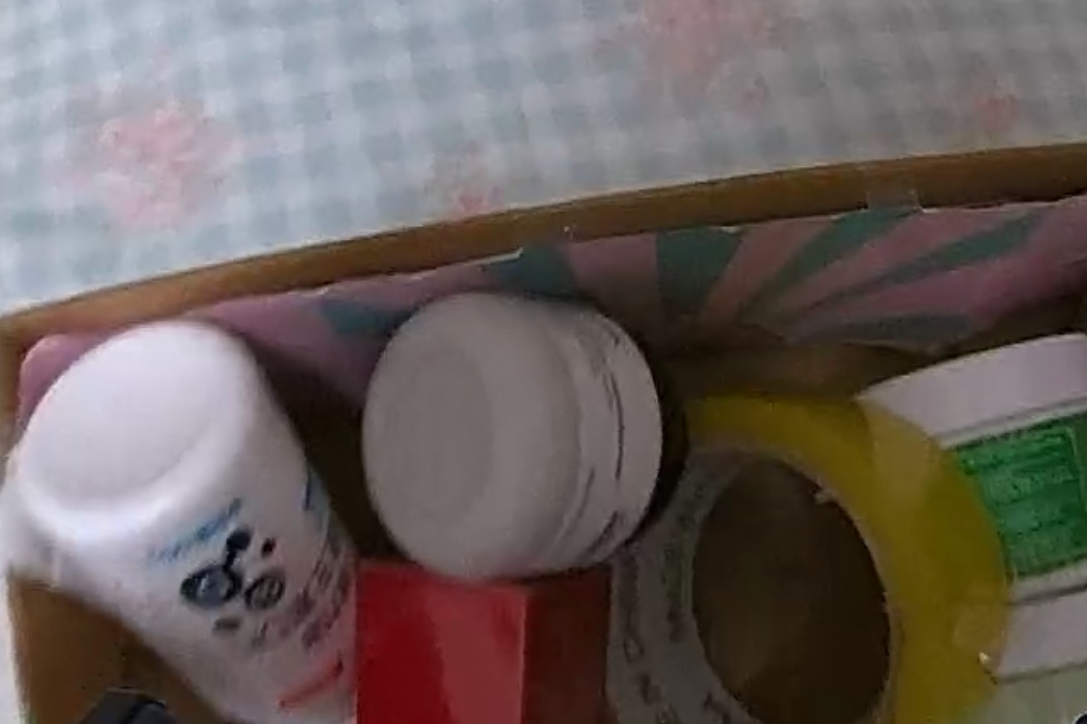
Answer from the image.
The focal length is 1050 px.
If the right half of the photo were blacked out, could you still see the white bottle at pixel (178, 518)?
yes
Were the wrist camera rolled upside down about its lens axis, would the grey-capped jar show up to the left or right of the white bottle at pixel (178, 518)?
left
